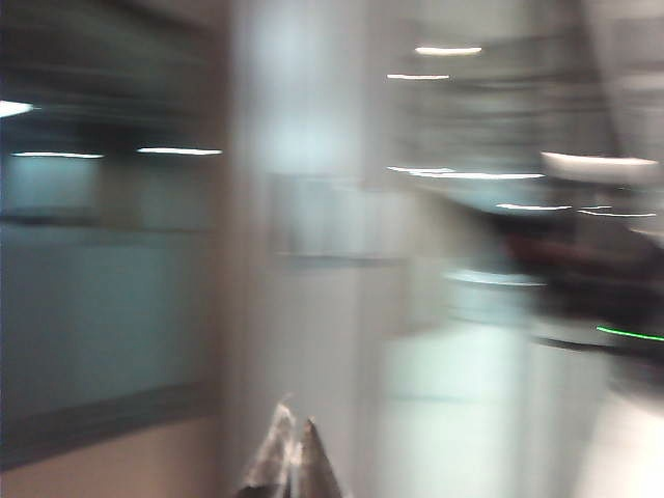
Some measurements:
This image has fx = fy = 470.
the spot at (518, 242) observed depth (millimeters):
412
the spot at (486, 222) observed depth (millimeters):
418
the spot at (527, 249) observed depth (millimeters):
409
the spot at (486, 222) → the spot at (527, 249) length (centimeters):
4.2
